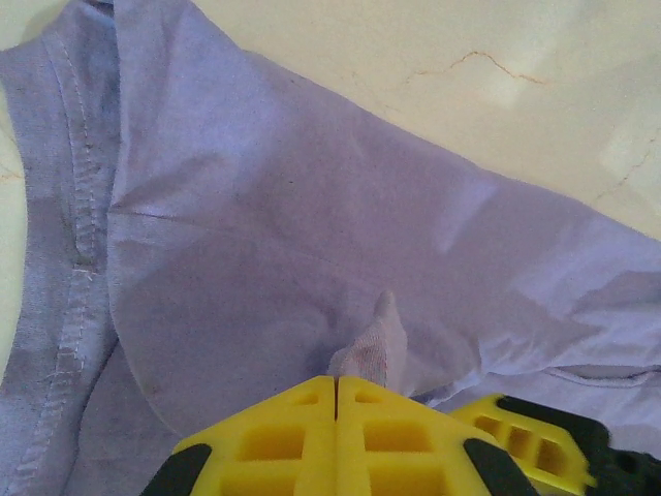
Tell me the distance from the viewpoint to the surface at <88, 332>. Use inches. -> 6.1 inches.
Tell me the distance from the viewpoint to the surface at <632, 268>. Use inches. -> 12.4 inches.
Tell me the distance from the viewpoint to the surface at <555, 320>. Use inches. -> 11.0 inches.
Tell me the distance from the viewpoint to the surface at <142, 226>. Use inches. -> 6.2 inches.
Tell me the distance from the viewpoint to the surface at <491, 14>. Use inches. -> 10.3 inches.
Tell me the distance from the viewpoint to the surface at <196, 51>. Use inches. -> 6.4 inches.
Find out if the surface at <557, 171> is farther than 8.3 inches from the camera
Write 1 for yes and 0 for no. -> 1
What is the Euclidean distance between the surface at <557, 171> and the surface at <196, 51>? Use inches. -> 10.0 inches.
